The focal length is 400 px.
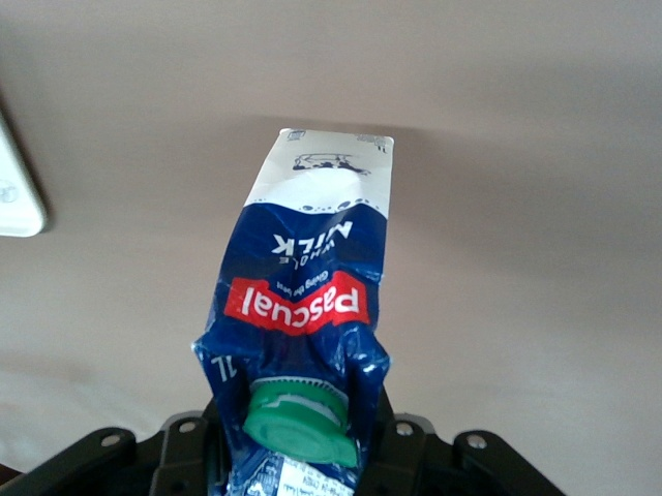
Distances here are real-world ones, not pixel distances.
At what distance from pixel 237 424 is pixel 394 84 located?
0.27 metres

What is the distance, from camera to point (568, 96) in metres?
0.30

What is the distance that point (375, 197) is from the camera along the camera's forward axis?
18.0cm

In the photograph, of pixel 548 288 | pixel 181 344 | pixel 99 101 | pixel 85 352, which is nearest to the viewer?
pixel 99 101

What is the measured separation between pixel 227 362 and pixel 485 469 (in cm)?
7.3

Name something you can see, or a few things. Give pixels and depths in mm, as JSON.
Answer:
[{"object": "milk", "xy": [310, 300], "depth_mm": 133}]

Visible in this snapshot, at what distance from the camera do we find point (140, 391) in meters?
0.60

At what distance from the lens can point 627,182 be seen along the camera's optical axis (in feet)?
1.08

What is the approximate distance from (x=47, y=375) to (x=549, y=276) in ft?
2.34

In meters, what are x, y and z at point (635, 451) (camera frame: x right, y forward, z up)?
(0.394, 0.519, -0.263)

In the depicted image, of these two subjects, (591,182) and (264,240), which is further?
(591,182)

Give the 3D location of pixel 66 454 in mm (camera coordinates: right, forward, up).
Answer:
(-69, 103, -53)

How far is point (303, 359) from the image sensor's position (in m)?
0.12

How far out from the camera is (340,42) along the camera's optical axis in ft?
0.98

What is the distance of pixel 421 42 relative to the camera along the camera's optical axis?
0.29 meters

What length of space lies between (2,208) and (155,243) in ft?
0.56

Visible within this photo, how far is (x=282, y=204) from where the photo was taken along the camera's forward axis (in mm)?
174

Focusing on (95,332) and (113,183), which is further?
(95,332)
